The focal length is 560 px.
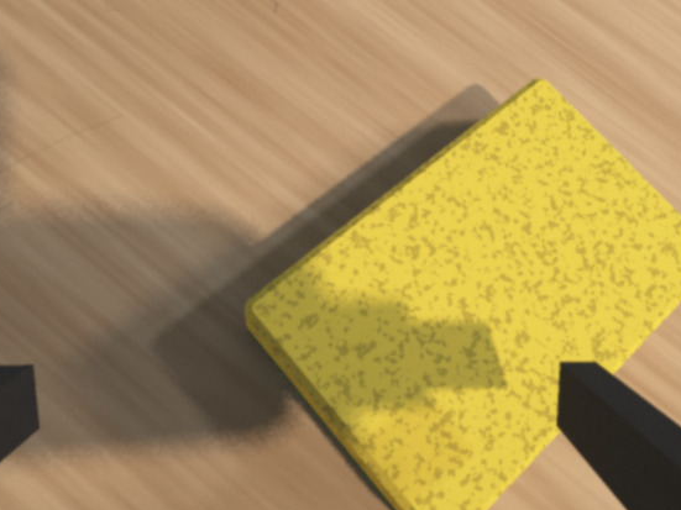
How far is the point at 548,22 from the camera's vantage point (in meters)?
0.205

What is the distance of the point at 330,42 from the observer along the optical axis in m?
0.190

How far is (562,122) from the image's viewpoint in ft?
0.533

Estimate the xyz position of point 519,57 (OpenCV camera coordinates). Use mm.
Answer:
(63, -70, 199)

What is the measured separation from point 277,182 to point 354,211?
0.025 meters

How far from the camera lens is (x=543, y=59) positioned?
20.0 cm

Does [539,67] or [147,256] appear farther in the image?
[539,67]

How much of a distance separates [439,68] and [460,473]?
131 millimetres

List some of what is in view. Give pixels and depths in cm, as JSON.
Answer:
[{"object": "sponge", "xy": [476, 305], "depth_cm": 14.2}]

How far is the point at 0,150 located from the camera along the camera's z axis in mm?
163

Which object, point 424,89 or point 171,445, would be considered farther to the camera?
point 424,89

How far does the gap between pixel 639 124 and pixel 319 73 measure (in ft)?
0.372

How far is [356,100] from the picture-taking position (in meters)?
0.184

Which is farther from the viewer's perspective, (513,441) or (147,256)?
(147,256)

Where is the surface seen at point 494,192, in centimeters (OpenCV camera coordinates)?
(4.2, -1.7, 15.3)

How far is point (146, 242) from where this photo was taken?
16.1cm

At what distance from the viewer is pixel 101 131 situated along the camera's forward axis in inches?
6.65

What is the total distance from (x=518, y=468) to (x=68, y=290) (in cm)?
12.6
